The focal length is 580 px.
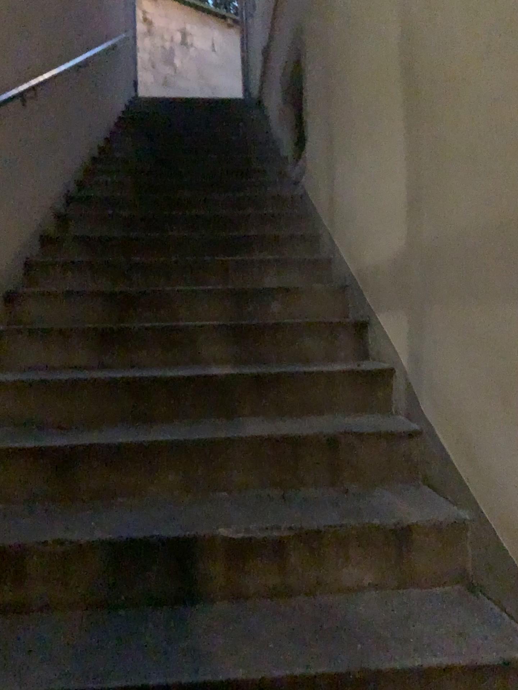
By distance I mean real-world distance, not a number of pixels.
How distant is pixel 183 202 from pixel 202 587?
312 cm

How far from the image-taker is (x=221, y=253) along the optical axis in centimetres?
339

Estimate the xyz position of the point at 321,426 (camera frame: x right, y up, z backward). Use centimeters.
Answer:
(21, -29, -191)

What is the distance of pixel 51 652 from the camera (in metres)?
1.25

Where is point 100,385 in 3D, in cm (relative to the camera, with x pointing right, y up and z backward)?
(-58, -18, -212)

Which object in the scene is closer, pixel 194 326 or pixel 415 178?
pixel 415 178

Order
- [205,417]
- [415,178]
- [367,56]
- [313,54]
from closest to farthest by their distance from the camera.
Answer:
1. [415,178]
2. [205,417]
3. [367,56]
4. [313,54]

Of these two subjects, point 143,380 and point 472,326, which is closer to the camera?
point 472,326

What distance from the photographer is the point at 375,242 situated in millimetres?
2410

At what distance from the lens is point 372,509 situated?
1623 mm

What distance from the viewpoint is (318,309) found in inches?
106

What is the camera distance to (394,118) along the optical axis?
2.10 metres

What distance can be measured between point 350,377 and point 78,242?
6.68 ft

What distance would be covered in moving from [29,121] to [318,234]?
174 cm

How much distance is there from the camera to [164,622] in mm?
1353

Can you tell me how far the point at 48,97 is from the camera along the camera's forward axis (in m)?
3.39

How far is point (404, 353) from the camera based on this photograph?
2.03 metres

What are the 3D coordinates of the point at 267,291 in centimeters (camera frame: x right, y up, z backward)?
(5, 23, -291)

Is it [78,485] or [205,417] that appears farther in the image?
[205,417]

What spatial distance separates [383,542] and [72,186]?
360 centimetres

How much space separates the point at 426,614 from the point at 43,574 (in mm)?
943

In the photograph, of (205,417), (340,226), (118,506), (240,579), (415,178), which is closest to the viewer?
(240,579)

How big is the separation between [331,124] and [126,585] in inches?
99.9
